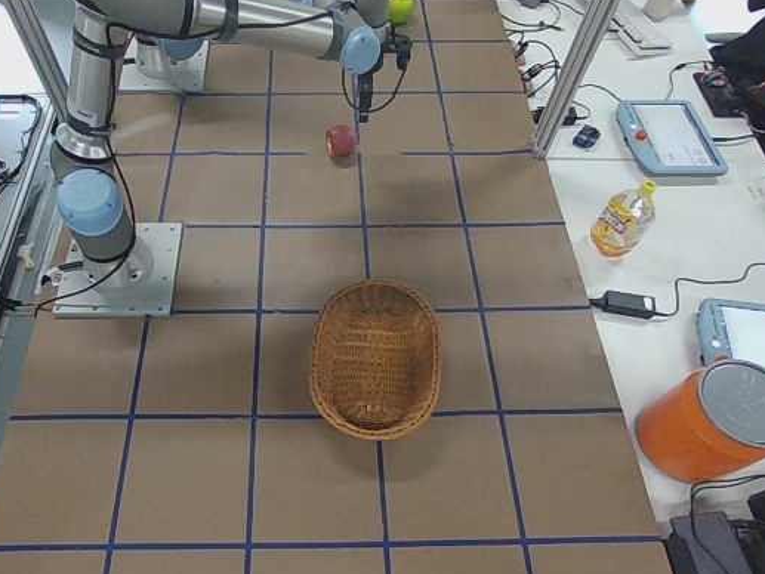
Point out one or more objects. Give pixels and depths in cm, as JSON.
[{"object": "orange juice bottle", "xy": [625, 216], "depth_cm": 124.0}, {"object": "dark checkered pouch", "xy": [586, 136], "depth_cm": 151.7}, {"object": "orange cylinder container", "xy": [710, 420], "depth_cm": 91.9}, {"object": "black power adapter", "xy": [641, 306], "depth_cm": 125.3}, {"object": "aluminium frame post", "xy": [592, 21], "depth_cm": 110.4}]
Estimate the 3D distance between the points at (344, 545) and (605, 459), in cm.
51.2
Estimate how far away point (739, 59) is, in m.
1.807
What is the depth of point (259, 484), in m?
1.000
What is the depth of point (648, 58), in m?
1.723
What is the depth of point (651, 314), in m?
1.258
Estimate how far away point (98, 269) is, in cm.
114.7
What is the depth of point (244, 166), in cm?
139.8
